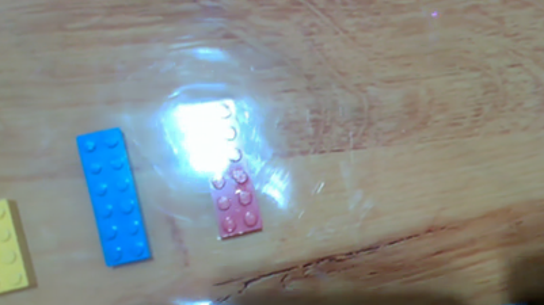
* **the blue brick at (120,222) end-to-end length:** 4.8 centimetres
* **the blue brick at (120,222) aperture needed:** 1.5 centimetres
